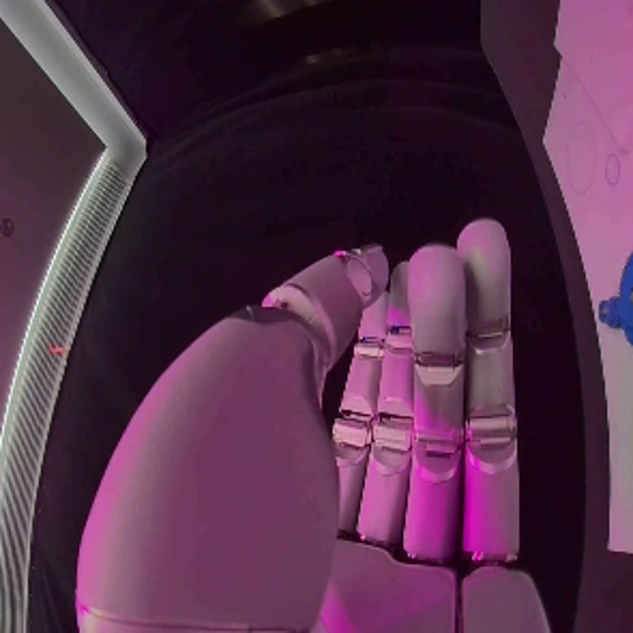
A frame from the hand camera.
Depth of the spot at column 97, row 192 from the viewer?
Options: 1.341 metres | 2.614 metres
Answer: 1.341 metres
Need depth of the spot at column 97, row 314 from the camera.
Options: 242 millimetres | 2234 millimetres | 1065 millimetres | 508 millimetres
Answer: 1065 millimetres
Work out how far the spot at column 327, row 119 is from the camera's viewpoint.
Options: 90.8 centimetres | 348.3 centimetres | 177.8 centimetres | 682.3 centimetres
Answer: 90.8 centimetres
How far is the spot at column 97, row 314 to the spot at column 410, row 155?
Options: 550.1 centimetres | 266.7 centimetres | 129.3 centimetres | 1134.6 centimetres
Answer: 129.3 centimetres
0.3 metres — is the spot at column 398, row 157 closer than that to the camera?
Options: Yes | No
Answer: No
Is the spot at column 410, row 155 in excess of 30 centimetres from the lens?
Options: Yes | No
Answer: Yes
